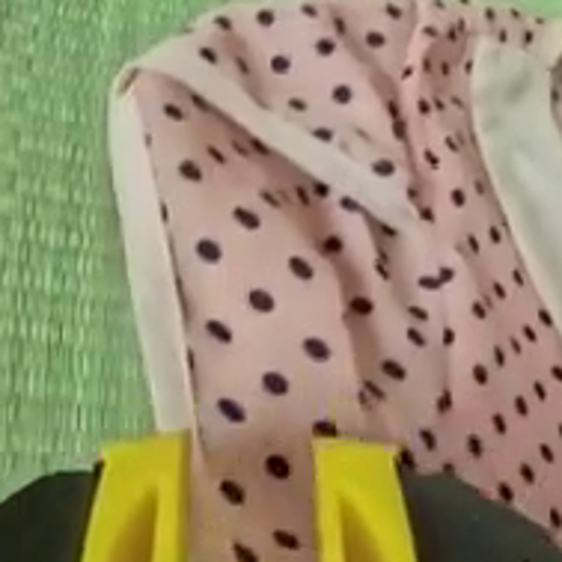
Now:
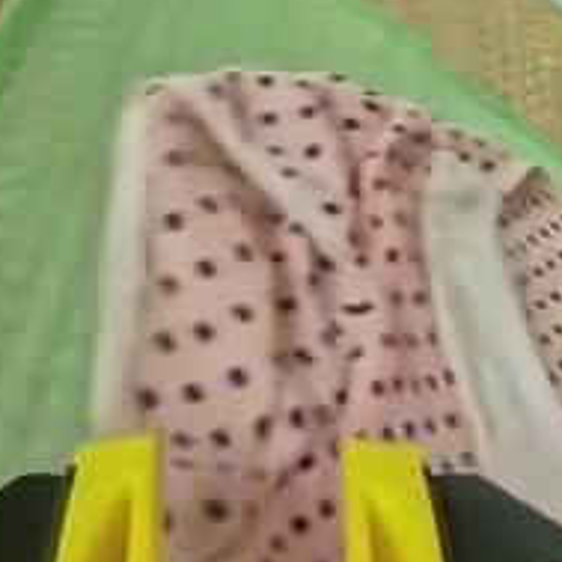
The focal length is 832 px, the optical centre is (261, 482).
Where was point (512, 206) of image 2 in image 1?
[561, 75]
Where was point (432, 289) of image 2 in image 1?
[505, 216]
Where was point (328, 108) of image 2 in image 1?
[345, 30]
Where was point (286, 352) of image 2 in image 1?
[374, 359]
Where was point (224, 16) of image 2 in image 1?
out of view
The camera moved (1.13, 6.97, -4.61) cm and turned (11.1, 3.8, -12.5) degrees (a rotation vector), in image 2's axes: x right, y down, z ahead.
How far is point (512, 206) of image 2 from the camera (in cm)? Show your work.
Match in image 1: (561, 75)
Lens distortion: too large to triangulate
Estimated depth ~ 47.9 cm
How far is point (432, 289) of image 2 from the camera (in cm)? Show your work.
Match in image 1: (505, 216)
Lens distortion: too large to triangulate
Estimated depth ~ 39.3 cm
